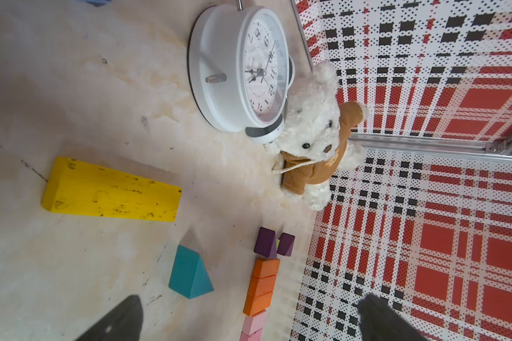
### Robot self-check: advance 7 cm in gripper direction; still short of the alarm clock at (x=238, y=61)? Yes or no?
yes

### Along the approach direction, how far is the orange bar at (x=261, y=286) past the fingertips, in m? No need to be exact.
Roughly 0.21 m.

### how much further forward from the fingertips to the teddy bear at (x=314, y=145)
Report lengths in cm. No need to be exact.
The teddy bear at (x=314, y=145) is 26 cm ahead.

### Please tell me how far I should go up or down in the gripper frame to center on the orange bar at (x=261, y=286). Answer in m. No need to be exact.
The gripper's vertical error to the orange bar at (x=261, y=286), expressed in its own frame, is 0.24 m down.

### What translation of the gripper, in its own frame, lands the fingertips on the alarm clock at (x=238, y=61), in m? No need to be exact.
It's 0.01 m left, 0.09 m up and 0.14 m forward in the gripper's frame.

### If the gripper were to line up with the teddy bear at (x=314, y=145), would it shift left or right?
Right.

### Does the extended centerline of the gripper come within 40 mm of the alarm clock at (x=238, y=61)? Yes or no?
no

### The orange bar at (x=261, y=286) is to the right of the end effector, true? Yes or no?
yes

